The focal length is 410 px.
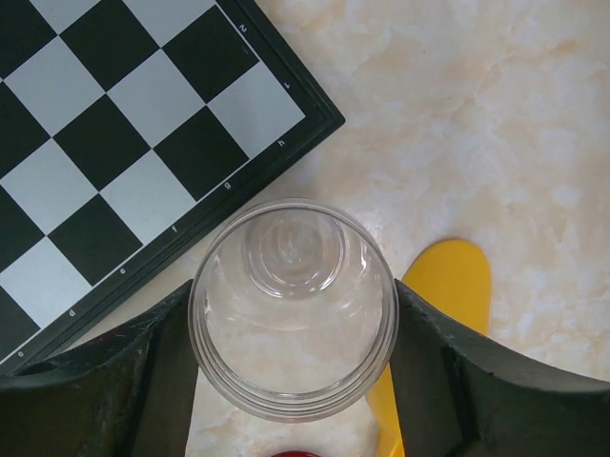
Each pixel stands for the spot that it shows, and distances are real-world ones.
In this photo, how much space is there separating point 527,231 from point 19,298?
286mm

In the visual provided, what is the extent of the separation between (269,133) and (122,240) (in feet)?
0.309

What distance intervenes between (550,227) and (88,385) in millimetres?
257

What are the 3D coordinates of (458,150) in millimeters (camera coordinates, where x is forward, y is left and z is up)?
(238, -89, 45)

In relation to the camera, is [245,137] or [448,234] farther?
[448,234]

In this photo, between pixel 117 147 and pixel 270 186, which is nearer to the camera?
pixel 117 147

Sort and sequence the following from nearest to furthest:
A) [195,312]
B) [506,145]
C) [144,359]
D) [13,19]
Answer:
[144,359] < [195,312] < [13,19] < [506,145]

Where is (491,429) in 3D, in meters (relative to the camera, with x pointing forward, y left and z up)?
(0.065, -0.030, -0.033)

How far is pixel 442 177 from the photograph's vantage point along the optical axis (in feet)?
0.785

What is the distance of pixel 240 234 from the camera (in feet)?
0.424

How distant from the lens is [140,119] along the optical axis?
209mm

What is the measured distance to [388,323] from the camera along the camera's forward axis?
0.125 meters

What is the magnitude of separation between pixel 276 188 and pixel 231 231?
0.112 meters

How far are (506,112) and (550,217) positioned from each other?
0.223 feet

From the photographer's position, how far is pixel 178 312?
111mm

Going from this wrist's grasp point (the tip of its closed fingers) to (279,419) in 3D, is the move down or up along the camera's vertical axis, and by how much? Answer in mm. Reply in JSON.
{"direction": "down", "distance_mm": 36}

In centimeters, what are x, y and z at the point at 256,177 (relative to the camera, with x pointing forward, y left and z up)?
(21.5, 2.5, 2.7)

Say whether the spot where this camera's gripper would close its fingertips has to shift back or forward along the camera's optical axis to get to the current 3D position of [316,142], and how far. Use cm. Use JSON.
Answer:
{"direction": "forward", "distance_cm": 6.6}

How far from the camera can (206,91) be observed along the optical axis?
8.26 inches

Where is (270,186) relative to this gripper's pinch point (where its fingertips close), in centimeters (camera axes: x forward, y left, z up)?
(8.7, 1.7, 4.6)

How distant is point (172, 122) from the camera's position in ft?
0.690

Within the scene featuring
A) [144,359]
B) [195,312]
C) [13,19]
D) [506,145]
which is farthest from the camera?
[506,145]

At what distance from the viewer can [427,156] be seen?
0.238 metres

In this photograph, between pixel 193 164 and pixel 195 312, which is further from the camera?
pixel 193 164

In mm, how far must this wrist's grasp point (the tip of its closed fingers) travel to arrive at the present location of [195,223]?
89

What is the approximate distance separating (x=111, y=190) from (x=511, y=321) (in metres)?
0.240

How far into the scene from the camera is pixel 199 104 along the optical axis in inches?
8.27
